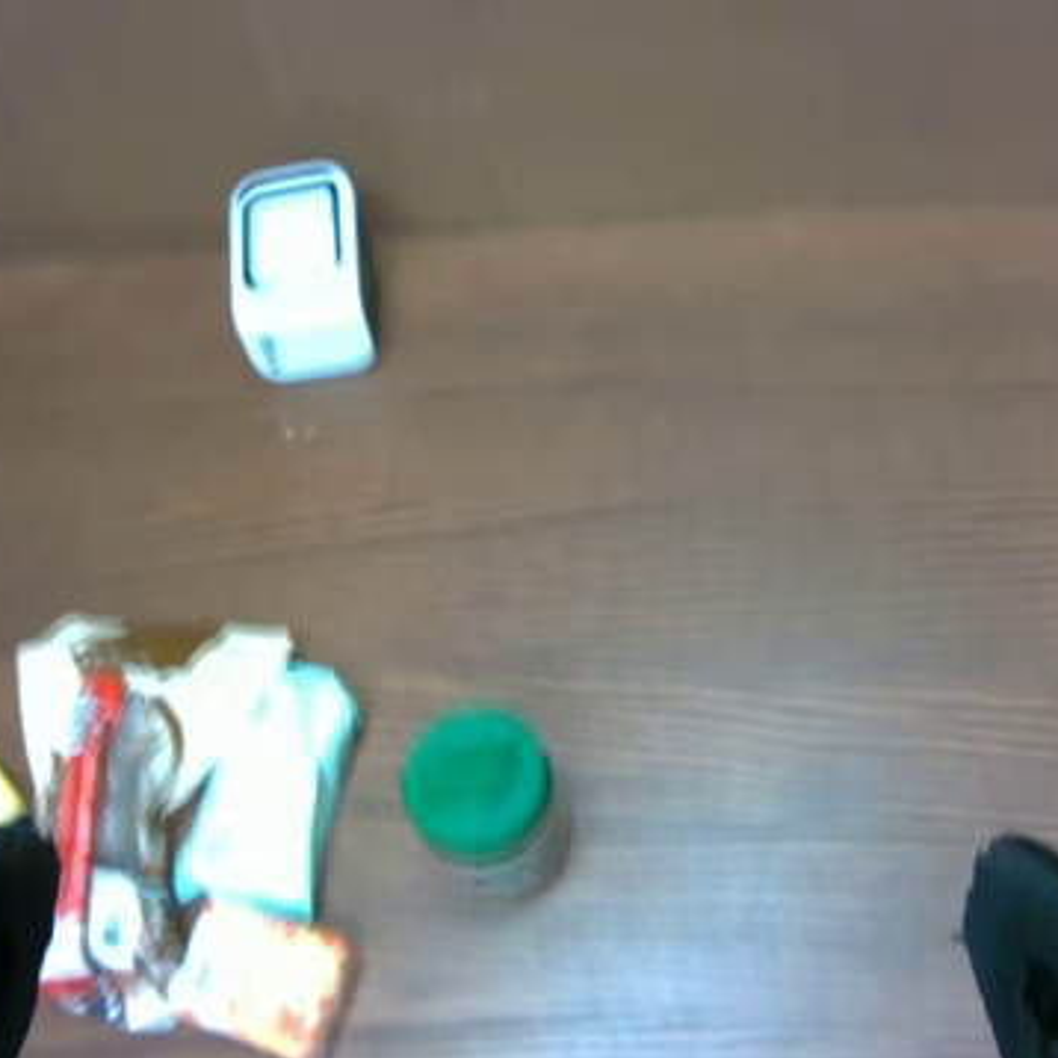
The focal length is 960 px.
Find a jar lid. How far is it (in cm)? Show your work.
Pixel: (474, 784)
Endpoints: (477, 707), (477, 861)
Apparent span = 861 - 707 = 154 px
Physical span ~ 6.7 cm
Depth = focal length * physical span / apparent span = 960 * 6.7 / 154 = 41.8 cm
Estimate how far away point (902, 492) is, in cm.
55.3
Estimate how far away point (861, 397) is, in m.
0.59
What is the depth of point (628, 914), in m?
0.46
